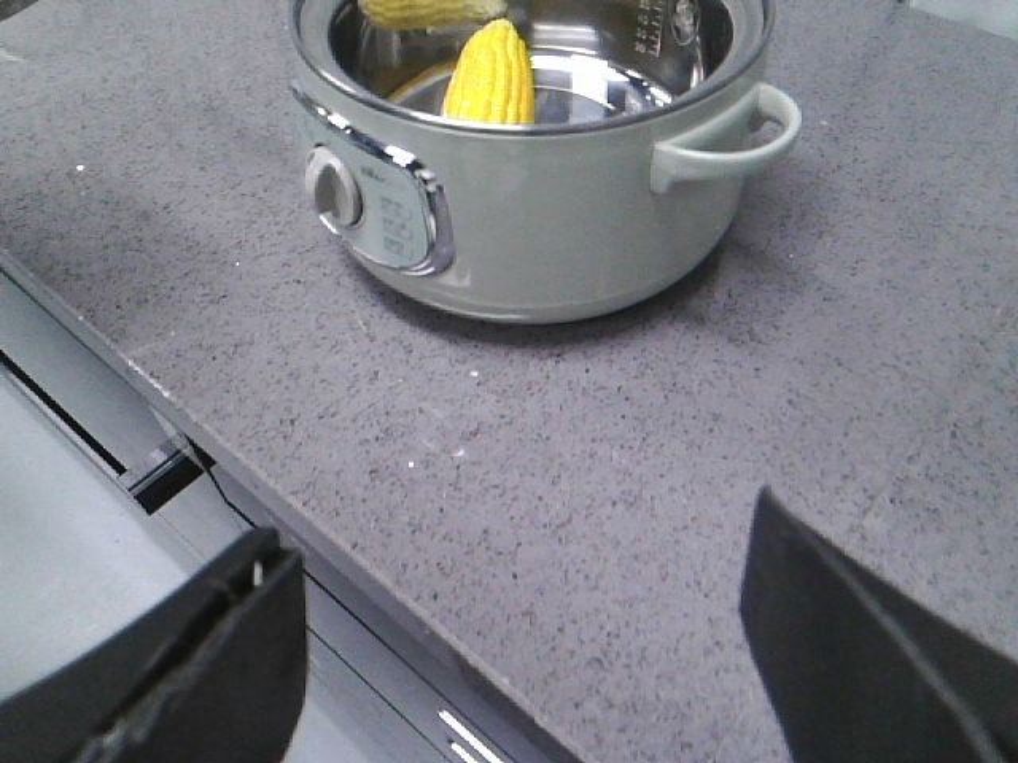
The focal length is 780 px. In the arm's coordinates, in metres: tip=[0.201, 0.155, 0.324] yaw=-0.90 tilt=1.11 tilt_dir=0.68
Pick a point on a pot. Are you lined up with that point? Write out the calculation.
Pot: pixel (567, 215)
Where the gripper would land if lowered vertically: below the image
Error right in the image ≈ 0.021 m
Error up in the image ≈ 0.228 m
Image right, in the arm's axes = (cos(yaw), sin(yaw)) = (cos(-0.90), sin(-0.90)) = (0.622, -0.783)
Image up, in the arm's axes = (-sin(yaw), cos(yaw)) = (0.783, 0.622)
Move = error right × image right + error up × image up = 0.021 × (0.622, -0.783) + 0.228 × (0.783, 0.622) = (0.192, 0.125) m
Target = tip + move = (0.201, 0.155) + (0.192, 0.125) = (0.393, 0.280) m
Distance to move = √(0.192² + 0.125²) = 0.229 m
Lined up (within 0.02 m)? 0.229 ≥ 0.02, so no
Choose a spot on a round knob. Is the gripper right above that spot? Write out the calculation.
Round knob: pixel (330, 183)
Where the gripper would land if lowered vertically: below the image
Error right in the image ≈ -0.087 m
Error up in the image ≈ 0.257 m
Image right, in the arm's axes = (cos(yaw), sin(yaw)) = (cos(-0.90), sin(-0.90)) = (0.622, -0.783)
Image up, in the arm's axes = (-sin(yaw), cos(yaw)) = (0.783, 0.622)
Move = error right × image right + error up × image up = -0.087 × (0.622, -0.783) + 0.257 × (0.783, 0.622) = (0.147, 0.228) m
Target = tip + move = (0.201, 0.155) + (0.147, 0.228) = (0.348, 0.383) m
Distance to move = √(0.147² + 0.228²) = 0.271 m
Lined up (within 0.02 m)? 0.271 ≥ 0.02, so no
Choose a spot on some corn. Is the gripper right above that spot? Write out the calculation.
Corn: pixel (493, 78)
Where the gripper would land if lowered vertically: below the image
Error right in the image ≈ -0.011 m
Error up in the image ≈ 0.340 m
Image right, in the arm's axes = (cos(yaw), sin(yaw)) = (cos(-0.90), sin(-0.90)) = (0.622, -0.783)
Image up, in the arm's axes = (-sin(yaw), cos(yaw)) = (0.783, 0.622)
Move = error right × image right + error up × image up = -0.011 × (0.622, -0.783) + 0.340 × (0.783, 0.622) = (0.259, 0.220) m
Target = tip + move = (0.201, 0.155) + (0.259, 0.220) = (0.460, 0.375) m
Distance to move = √(0.259² + 0.220²) = 0.340 m
Lined up (within 0.02 m)? 0.340 ≥ 0.02, so no
